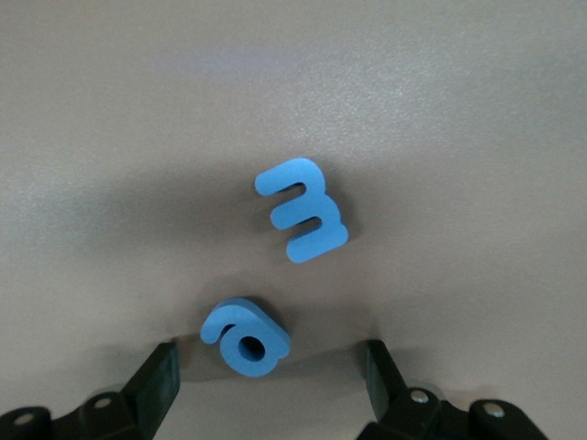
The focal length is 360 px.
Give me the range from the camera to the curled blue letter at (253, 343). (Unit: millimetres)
~143 millimetres
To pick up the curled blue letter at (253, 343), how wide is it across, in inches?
~1.3 inches
